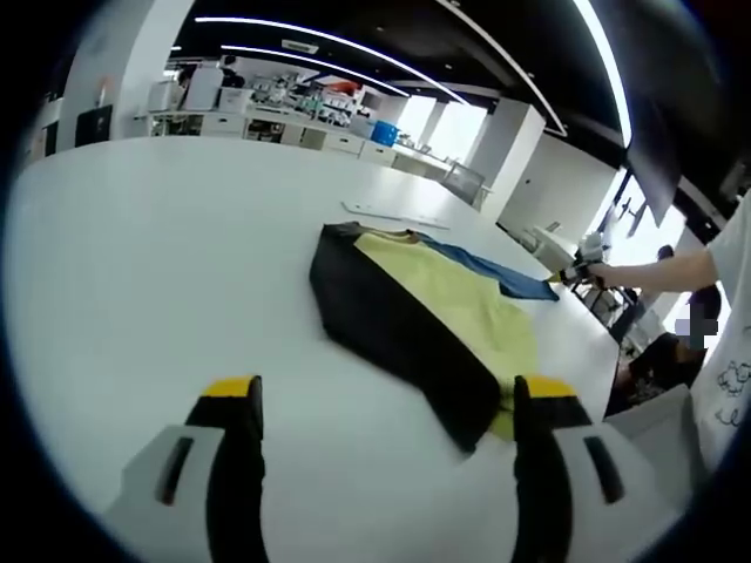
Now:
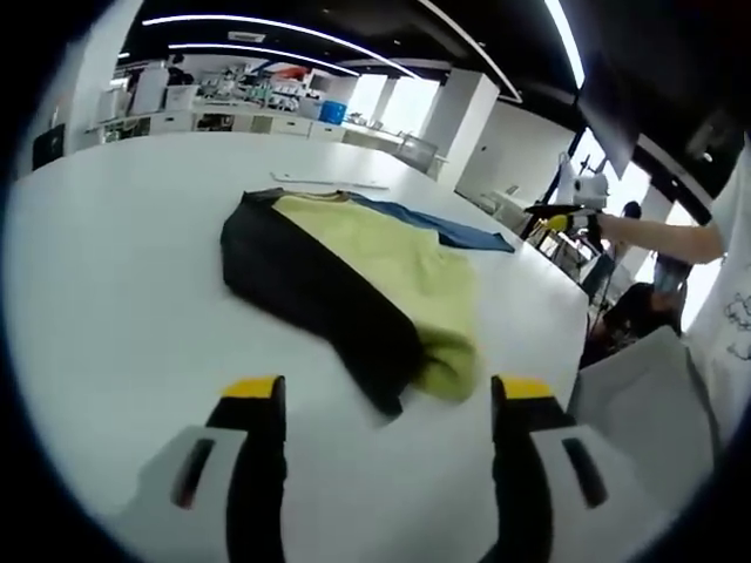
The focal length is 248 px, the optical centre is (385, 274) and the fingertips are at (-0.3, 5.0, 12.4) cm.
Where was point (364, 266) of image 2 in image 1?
[443, 314]
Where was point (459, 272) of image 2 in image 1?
[519, 324]
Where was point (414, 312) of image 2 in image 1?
[488, 363]
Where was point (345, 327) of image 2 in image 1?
[432, 376]
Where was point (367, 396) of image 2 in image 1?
[450, 439]
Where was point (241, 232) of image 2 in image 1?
[328, 270]
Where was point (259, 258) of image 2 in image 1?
[348, 299]
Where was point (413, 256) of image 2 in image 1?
[481, 306]
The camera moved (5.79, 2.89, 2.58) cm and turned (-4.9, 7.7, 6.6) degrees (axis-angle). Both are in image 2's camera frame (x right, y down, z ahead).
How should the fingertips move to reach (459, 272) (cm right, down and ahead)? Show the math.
In image 1: (519, 324)
Lens distortion: too large to triangulate
Estimated depth ~ 34.2 cm
Right of the camera ~ 10.5 cm
Down from the camera ~ -0.3 cm
From the fingertips = (right, down, depth) - fingertips = (10.5, -0.3, 34.2) - (-0.3, 5.0, 12.4) = (10.8, -5.3, 21.8) cm
Between the fingers? no
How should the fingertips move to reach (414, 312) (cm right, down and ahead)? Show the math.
In image 1: (488, 363)
Lens distortion: too large to triangulate
Estimated depth ~ 18.4 cm
Right of the camera = (x - centre x) * depth / focal length = (414 - 385) * 18.4 / 248 = 2.2 cm
Down from the camera = (y - centre y) * depth / focal length = (312 - 274) * 18.4 / 248 = 2.8 cm
From the fingertips = (right, down, depth) - fingertips = (2.2, 2.8, 18.4) - (-0.3, 5.0, 12.4) = (2.5, -2.2, 6.0) cm
Between the fingers? no
